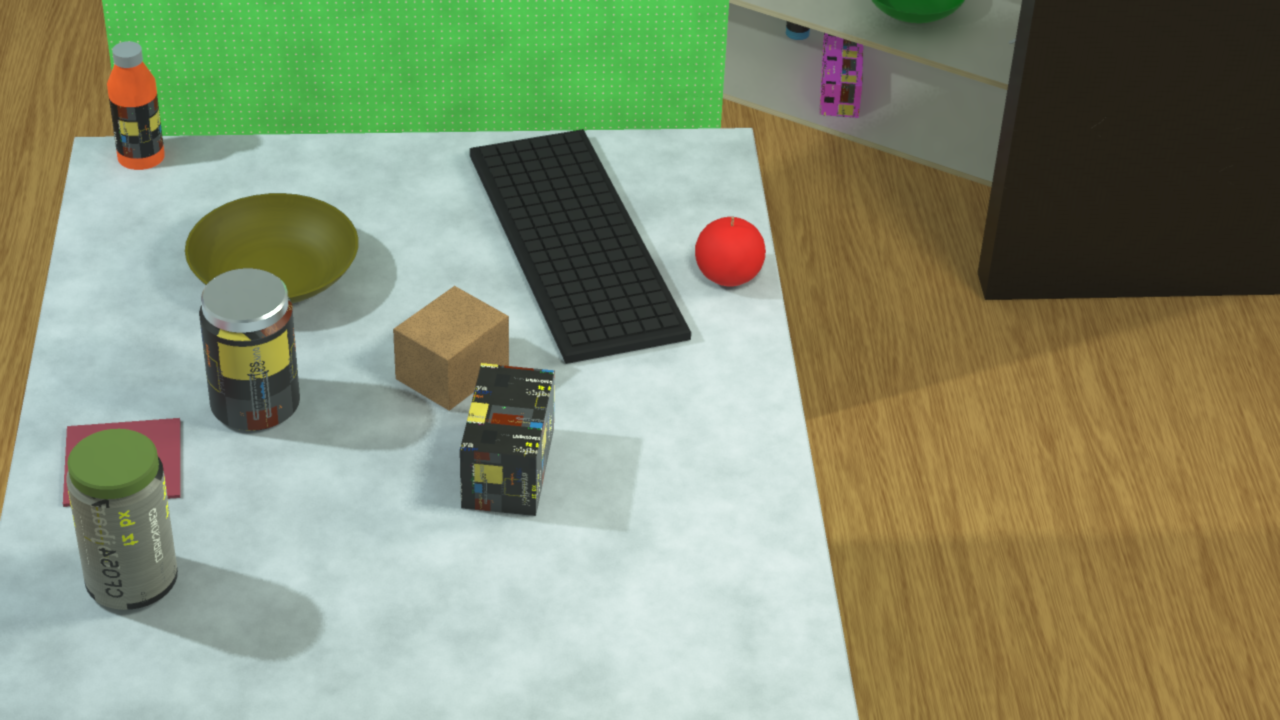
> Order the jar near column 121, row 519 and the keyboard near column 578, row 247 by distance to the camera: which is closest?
jar
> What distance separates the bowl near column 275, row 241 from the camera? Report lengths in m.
2.41
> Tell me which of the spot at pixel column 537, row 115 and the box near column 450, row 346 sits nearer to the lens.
box near column 450, row 346
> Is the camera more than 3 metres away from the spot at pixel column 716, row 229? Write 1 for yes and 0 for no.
0
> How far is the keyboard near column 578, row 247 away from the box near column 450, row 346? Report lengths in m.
0.25
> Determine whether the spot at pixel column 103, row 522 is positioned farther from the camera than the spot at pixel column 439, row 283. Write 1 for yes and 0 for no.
0
